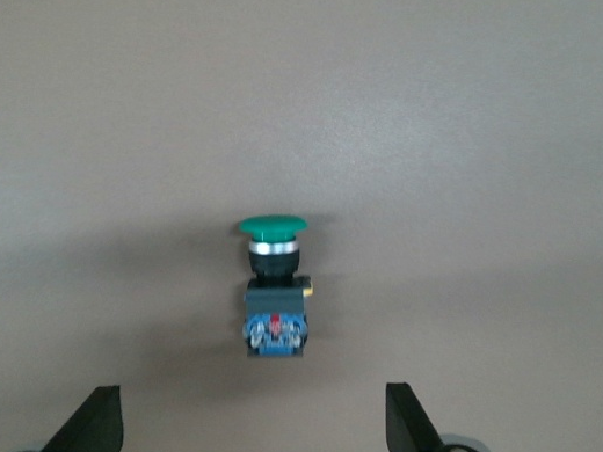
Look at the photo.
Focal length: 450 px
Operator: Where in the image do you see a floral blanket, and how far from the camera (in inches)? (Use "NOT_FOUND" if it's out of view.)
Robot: NOT_FOUND
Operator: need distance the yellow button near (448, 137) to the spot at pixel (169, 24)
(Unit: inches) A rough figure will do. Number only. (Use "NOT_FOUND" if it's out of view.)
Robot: NOT_FOUND
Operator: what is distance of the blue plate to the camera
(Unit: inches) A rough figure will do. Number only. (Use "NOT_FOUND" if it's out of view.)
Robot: NOT_FOUND
